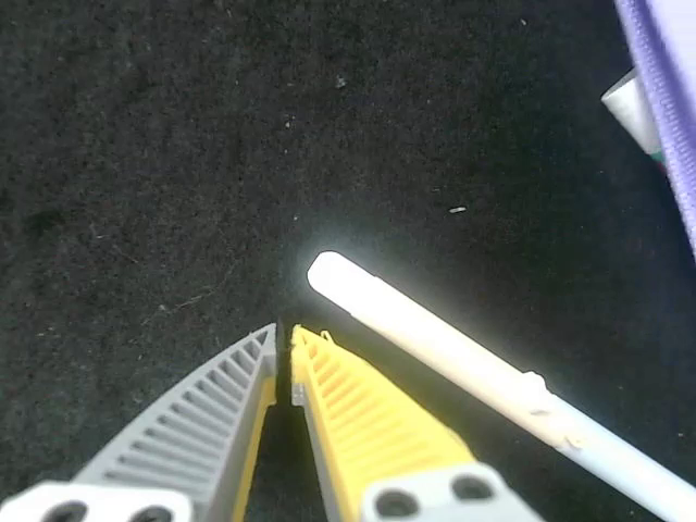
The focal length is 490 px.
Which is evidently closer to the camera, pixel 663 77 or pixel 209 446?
pixel 209 446

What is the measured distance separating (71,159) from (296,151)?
6.2 centimetres

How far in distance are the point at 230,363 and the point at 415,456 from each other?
0.047m

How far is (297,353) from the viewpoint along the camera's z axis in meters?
0.120

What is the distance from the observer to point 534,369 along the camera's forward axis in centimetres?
14.3

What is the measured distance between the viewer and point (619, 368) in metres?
0.144

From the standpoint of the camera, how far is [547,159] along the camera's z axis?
0.486 ft

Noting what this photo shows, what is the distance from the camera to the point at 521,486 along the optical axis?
0.456 feet

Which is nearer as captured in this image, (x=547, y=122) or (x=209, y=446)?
(x=209, y=446)

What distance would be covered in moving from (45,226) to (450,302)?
0.115 metres

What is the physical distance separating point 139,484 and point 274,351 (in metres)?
0.045

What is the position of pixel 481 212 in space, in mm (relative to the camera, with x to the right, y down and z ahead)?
(43, -12, 145)

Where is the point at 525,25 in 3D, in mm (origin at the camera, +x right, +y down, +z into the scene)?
(58, -69, 151)

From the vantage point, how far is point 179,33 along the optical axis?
143 millimetres

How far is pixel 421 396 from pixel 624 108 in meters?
0.104

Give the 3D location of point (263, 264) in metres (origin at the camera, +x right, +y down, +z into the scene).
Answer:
(-0.020, 0.003, 0.139)

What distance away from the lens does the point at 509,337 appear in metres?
0.143

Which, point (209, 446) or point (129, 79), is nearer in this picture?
point (209, 446)

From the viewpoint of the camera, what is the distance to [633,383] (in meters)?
0.144

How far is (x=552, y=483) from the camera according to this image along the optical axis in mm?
141

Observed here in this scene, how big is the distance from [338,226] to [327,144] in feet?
0.080
